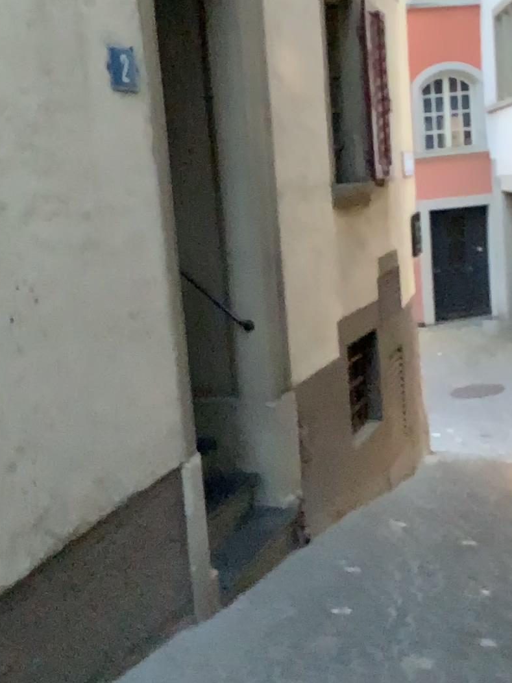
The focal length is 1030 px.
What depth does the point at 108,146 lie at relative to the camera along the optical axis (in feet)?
11.9

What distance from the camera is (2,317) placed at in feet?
9.82

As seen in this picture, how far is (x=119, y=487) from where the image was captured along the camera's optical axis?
364 cm

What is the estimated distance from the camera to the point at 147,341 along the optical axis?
12.6 feet

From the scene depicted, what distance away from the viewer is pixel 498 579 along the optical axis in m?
4.86

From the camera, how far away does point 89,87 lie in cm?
353

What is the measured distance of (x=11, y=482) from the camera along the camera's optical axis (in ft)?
9.92

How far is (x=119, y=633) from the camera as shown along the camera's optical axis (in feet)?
12.0

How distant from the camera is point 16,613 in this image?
305 cm

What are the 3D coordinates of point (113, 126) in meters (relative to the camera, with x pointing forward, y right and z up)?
(3.67, -0.51, 0.77)

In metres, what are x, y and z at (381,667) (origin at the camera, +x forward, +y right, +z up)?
(3.79, 0.46, -1.19)
